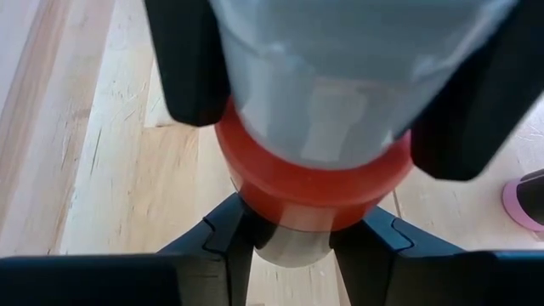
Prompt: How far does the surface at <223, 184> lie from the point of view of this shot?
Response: Looks like 19.0 cm.

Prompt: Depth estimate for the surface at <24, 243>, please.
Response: That's 18.3 cm.

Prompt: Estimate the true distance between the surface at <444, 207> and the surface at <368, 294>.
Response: Just about 13.4 cm.

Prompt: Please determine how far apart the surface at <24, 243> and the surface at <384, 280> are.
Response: It's about 22.8 cm.

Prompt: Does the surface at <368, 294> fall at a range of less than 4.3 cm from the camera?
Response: No.

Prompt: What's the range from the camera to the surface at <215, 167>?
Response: 19.5 cm, roughly.

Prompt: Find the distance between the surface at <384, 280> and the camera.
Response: Roughly 6.3 cm.

